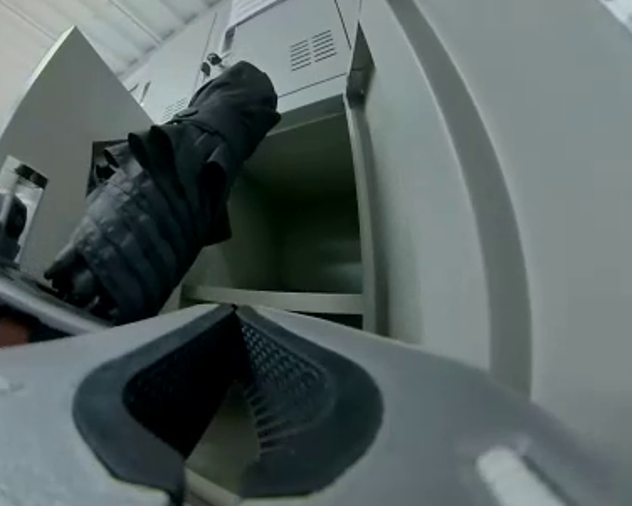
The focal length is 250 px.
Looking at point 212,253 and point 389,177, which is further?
point 212,253

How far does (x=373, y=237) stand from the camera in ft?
0.713

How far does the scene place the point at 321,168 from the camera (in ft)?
1.524

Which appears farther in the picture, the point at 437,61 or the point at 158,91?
the point at 158,91

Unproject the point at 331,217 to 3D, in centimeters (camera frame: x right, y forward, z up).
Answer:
(4.3, 67.3, 9.0)

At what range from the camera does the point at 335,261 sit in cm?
65.4

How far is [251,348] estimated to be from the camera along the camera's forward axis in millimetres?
105

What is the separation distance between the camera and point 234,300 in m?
0.316

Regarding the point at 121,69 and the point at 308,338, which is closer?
the point at 308,338

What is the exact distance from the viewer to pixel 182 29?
1153 millimetres

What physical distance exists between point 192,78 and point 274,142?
0.851 feet

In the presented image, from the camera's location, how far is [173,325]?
0.279ft

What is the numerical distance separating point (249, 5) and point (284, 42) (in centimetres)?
22.2

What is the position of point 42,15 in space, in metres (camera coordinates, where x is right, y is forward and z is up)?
(-1.882, 0.581, 1.603)

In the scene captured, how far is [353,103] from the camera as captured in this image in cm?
24.0

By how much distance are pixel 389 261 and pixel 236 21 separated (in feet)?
1.762

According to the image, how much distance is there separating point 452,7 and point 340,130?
0.257 meters

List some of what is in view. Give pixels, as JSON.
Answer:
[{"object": "umbrella", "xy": [152, 202]}]
